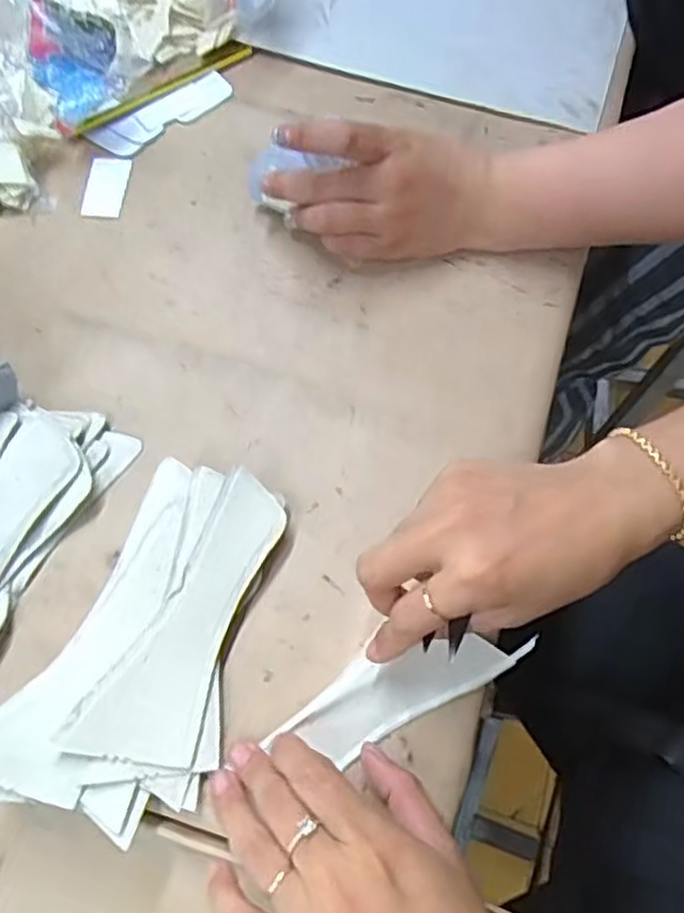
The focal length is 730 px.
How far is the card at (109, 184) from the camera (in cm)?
51.0
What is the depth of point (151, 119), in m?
0.54
